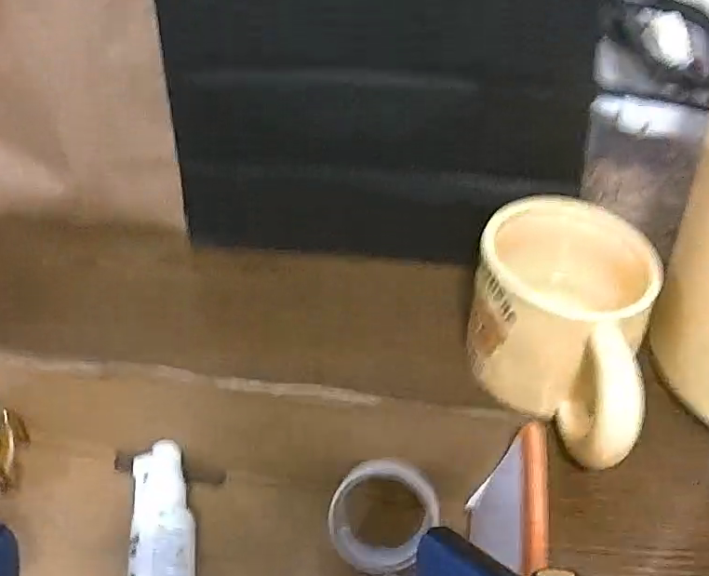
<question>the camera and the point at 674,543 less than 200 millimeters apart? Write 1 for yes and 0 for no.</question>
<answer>0</answer>
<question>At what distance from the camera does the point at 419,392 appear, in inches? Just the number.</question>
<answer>15</answer>
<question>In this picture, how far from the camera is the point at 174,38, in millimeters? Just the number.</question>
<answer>383</answer>
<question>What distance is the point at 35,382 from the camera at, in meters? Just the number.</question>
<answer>0.30</answer>
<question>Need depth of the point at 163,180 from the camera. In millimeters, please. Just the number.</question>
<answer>467</answer>
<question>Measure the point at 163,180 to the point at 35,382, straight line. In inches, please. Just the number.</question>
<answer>8</answer>
